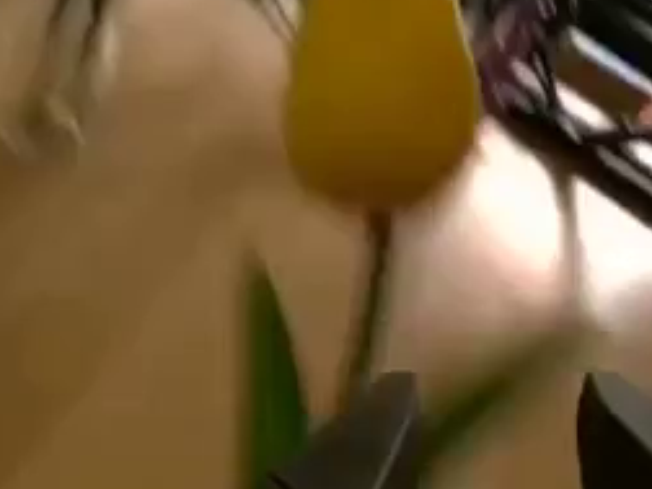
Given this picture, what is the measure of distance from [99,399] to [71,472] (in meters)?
0.04

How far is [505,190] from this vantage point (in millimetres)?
828

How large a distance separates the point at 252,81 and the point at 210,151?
126 millimetres

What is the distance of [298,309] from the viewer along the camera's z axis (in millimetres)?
559

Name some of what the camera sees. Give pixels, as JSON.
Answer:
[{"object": "yellow tulip", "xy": [379, 27]}]

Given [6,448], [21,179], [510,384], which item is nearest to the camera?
[6,448]

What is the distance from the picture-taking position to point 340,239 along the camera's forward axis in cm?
63.8

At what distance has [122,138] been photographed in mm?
599

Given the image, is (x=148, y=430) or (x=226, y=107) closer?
(x=148, y=430)

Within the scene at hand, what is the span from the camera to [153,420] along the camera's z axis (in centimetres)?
44.6

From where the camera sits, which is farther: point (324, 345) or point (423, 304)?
point (423, 304)

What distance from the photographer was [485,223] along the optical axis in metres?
0.76

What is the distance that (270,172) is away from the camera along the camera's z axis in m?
0.66

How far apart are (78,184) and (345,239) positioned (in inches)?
7.84

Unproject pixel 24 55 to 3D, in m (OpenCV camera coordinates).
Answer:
(-0.210, -0.132, 0.611)

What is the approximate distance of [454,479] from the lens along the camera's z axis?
51.6 cm

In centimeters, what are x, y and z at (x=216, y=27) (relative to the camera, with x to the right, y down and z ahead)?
(-9.8, -19.7, 77.5)

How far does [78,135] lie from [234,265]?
13.6 cm
